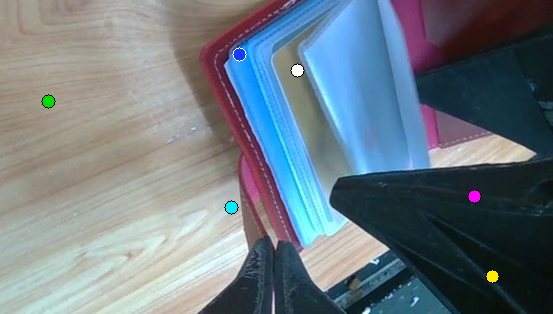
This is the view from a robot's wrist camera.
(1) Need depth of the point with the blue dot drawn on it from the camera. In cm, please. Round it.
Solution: approx. 16 cm
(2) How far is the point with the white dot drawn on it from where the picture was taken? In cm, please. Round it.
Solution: approx. 17 cm
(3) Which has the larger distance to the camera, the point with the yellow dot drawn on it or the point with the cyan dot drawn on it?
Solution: the point with the cyan dot drawn on it
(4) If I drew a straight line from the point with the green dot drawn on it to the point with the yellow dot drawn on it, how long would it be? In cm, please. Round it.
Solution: approx. 15 cm
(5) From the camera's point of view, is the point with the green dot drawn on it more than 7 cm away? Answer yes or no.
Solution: yes
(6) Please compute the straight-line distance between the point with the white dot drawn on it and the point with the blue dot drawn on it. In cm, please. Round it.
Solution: approx. 2 cm
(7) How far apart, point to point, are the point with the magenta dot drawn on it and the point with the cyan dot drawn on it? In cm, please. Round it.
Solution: approx. 11 cm
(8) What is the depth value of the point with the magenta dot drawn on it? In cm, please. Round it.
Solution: approx. 13 cm
